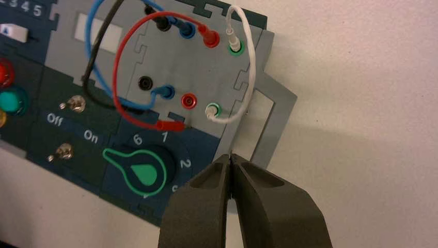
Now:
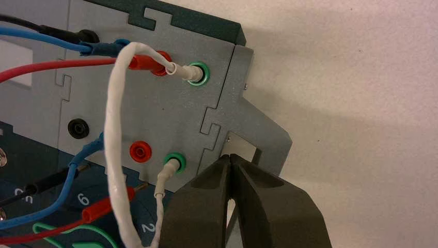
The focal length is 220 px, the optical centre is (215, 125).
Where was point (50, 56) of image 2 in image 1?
[135, 32]
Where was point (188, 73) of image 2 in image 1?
[233, 41]
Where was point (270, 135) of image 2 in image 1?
[282, 91]
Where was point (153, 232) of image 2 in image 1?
[189, 168]
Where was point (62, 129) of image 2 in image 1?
[132, 84]
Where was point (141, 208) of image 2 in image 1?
[182, 147]
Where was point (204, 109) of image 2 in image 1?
[238, 72]
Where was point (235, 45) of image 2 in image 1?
[262, 30]
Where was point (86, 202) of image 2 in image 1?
[139, 142]
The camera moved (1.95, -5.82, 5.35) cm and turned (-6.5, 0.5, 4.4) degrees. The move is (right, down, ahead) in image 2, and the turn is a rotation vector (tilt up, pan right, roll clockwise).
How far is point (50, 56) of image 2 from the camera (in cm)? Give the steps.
Same point in image 1: (135, 32)
Lens distortion: small
With the camera's turn undone = (135, 32) rotated by (6.5, -0.5, -4.4) degrees = (120, 8)
Disparity in x = 120 - 50 = 70 px
Pixels from centre = 120 - 215 = -95 px
Depth = (focal length * move right - pixels from centre * move ahead) / disparity = (220 * 1.95 - (-95) * 5.35) / 70 = (429 - (-508.25)) / 70 = 937.25 / 70 = 13.4 cm
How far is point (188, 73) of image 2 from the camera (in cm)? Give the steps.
Same point in image 1: (233, 41)
Lens distortion: small
With the camera's turn undone = (233, 41) rotated by (6.5, -0.5, -4.4) degrees = (224, 10)
Disparity in y = 10 - 73 = -63 px
Pixels from centre = 10 - 125 = -115 px
Depth = (focal length * move down - pixels from centre * move ahead) / disparity = (220 * (-5.82) - (-115) * 5.35) / (-63) = (-1280.4 - (-615.25)) / (-63) = -665.15 / (-63) = 10.6 cm
